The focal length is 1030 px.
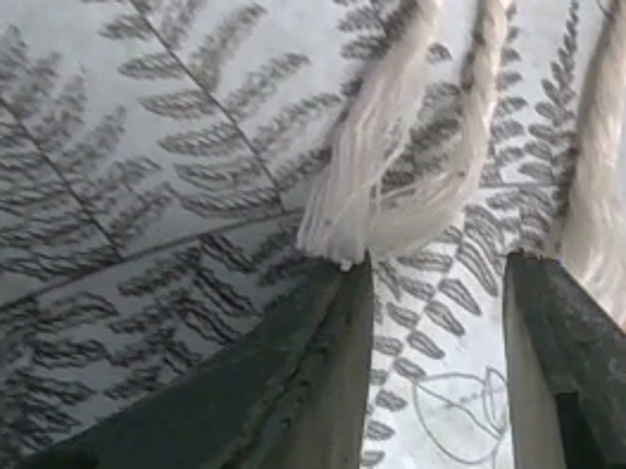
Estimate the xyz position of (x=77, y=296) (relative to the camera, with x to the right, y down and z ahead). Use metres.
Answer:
(-0.028, 0.007, 0.130)

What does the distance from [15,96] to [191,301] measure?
0.117 feet

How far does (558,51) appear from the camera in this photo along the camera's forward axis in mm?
176

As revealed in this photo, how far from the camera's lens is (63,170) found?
0.413 feet

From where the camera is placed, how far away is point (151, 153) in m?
0.132

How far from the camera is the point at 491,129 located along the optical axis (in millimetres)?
169

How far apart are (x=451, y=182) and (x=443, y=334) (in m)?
0.025

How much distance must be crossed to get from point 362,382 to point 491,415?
4.2cm

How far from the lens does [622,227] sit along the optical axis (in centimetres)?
19.4

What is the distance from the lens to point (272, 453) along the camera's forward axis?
0.261 ft

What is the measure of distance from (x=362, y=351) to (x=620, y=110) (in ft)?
0.232

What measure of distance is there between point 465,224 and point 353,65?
36mm

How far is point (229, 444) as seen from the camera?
0.081 m

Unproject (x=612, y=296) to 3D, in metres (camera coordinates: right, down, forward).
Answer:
(0.059, 0.012, 0.196)

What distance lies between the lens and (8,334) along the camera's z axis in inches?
4.95

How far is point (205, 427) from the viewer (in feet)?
0.282

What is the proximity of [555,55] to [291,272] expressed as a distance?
0.211ft

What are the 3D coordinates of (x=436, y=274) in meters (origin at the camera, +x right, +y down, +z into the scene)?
(0.021, 0.006, 0.166)
